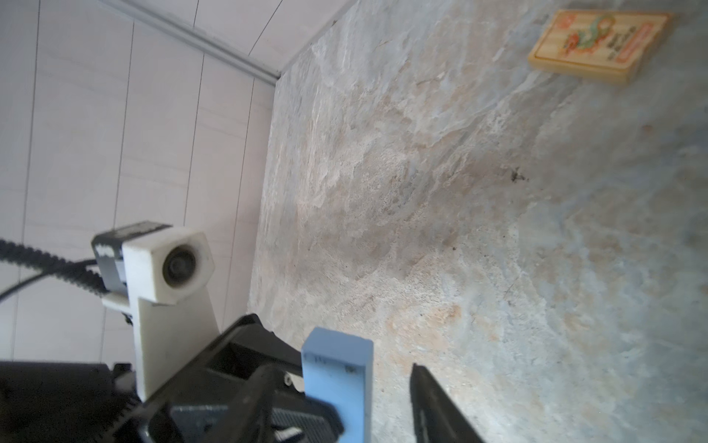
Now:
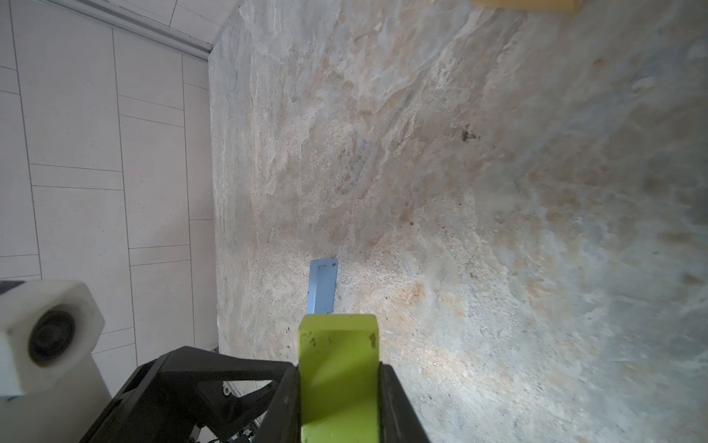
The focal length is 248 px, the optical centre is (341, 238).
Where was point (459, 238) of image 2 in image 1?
[500, 267]
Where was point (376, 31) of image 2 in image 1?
[438, 79]
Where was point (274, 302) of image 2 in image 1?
[306, 307]
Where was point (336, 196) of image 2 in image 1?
[382, 216]
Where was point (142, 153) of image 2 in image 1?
[208, 157]
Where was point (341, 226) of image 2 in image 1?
[384, 243]
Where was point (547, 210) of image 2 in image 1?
[589, 251]
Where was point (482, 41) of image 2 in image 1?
[537, 98]
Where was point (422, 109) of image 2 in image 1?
[475, 149]
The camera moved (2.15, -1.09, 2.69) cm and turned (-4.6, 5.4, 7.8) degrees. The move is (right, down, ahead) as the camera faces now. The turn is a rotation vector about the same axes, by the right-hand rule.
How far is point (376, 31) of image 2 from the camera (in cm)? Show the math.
In image 1: (438, 79)
Lens distortion: small, but non-square pixels can throw off triangulation
Depth by eye ~ 22.2 cm
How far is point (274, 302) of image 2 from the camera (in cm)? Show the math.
In image 1: (306, 307)
Lens distortion: small
Without the rotation = (306, 307) rotated by (4.6, -5.4, -7.8) degrees = (291, 293)
Parallax in x = 291 - 274 = 17 px
Pixels from centre = 291 - 341 = -50 px
Depth = (focal length * move right - pixels from centre * move ahead) / parallax = (248 * 2.15 - (-50) * 2.69) / 17 = (533.2 - (-134.5)) / 17 = 667.7 / 17 = 39.3 cm
